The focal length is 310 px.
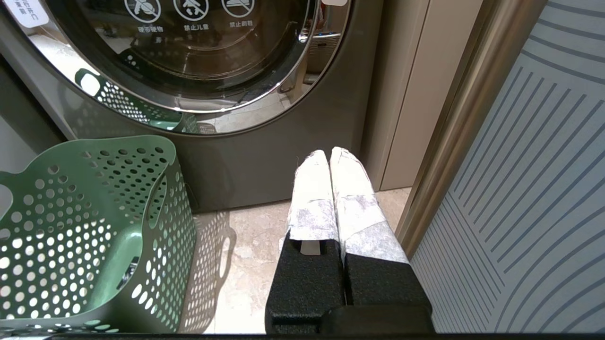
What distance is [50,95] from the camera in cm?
56.6

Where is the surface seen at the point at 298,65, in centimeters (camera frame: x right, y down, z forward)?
(-0.8, -20.0, 58.2)

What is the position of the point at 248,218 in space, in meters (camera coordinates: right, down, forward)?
(-0.155, 0.138, 0.868)

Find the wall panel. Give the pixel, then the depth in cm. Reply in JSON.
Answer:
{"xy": [520, 165], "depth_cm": 27.8}

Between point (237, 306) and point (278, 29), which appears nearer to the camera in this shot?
point (278, 29)

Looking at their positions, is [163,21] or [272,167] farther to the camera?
[272,167]

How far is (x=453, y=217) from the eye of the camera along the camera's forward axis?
1.302 ft

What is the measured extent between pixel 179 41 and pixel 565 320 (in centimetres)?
61.9

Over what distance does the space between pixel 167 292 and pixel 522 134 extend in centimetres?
61.6

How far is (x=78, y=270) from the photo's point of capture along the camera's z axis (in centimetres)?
67.4

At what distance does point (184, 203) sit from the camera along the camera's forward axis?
0.677 metres

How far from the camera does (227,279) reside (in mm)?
751

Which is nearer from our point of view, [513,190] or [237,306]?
[513,190]

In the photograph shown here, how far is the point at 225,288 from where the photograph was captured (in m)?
0.737

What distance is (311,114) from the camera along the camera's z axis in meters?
0.687

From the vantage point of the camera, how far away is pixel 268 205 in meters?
0.900

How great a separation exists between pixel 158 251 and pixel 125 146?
262 millimetres

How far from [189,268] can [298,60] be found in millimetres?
544
